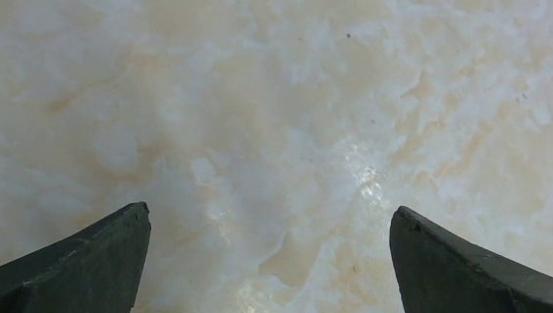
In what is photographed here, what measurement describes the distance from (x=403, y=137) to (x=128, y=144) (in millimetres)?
180

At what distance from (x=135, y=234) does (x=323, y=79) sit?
0.601 feet

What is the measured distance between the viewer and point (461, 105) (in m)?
0.304

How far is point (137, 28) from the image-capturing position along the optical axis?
262 millimetres

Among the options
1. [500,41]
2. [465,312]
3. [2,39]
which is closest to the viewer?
[465,312]

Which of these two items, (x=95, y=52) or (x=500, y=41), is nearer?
(x=95, y=52)

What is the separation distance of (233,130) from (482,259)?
0.191 meters

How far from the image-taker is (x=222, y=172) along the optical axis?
26.4 cm

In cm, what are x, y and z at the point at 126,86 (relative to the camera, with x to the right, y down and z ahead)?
(-9.2, -4.3, 25.7)

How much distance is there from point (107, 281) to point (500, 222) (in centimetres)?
27.7

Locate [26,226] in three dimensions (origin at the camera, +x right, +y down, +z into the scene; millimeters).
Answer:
(-143, 40, 237)

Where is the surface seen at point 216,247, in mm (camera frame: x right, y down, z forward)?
(-37, 56, 258)

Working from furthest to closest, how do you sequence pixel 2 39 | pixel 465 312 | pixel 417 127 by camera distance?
pixel 417 127 → pixel 2 39 → pixel 465 312

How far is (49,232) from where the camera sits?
9.40 inches

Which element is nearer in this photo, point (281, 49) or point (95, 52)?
point (95, 52)

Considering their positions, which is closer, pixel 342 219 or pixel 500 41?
pixel 342 219

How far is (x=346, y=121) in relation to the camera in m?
0.285

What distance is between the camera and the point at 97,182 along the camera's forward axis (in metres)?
0.248

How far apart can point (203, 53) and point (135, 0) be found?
54mm

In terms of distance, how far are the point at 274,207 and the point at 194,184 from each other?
5.2cm

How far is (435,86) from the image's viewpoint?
11.88 inches

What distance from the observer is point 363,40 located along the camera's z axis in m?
0.294

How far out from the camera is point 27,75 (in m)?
0.246
